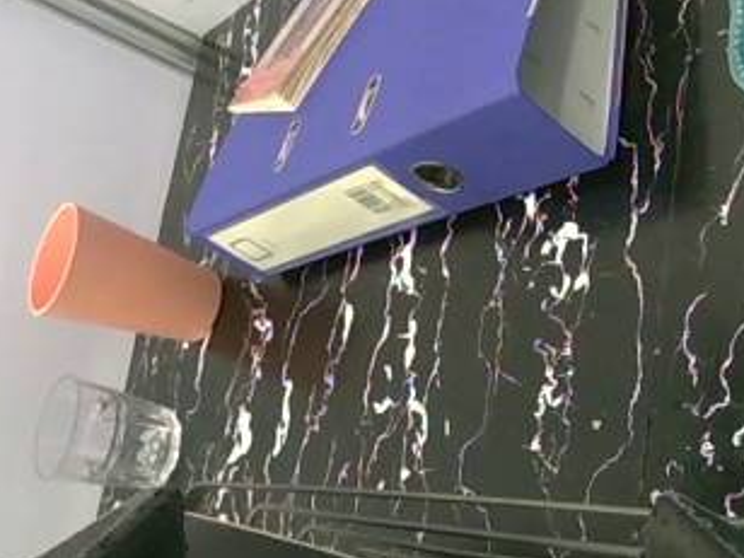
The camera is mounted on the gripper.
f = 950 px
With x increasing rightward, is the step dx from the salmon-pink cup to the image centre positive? yes
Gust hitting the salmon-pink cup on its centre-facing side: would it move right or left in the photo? left
